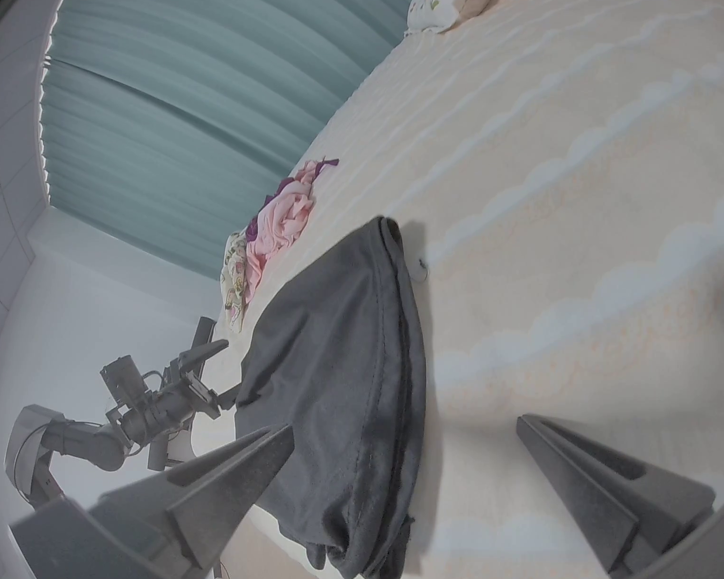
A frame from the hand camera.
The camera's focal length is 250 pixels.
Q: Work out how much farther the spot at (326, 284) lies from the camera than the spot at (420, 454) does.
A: 4.3 inches.
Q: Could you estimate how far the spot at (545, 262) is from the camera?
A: 3.5 inches.
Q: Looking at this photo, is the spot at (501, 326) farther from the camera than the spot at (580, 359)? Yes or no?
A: Yes.
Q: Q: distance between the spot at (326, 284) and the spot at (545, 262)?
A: 6.2 inches.
